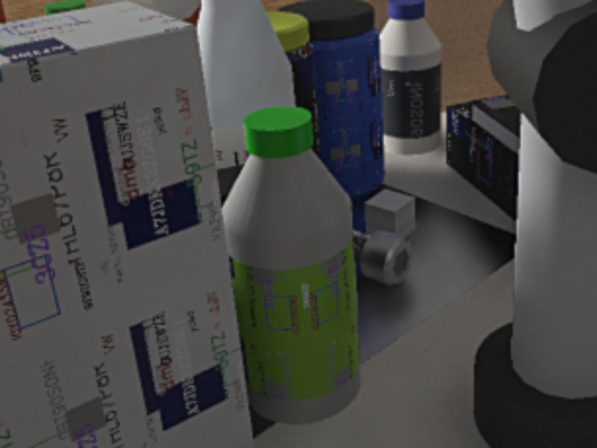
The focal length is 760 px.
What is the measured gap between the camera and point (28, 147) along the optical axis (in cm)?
25.1

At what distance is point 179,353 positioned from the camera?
31.7cm

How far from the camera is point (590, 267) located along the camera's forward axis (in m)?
0.296

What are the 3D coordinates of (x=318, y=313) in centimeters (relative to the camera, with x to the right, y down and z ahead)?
(0.9, 4.1, 35.3)

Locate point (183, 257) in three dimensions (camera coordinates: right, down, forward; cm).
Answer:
(-4.4, 1.2, 30.1)

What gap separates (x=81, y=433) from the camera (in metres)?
0.305

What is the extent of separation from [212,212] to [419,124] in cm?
37.1

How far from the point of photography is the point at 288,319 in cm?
35.1

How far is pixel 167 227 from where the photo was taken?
292mm

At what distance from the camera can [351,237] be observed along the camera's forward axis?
0.356 metres

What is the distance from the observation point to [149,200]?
0.283 metres
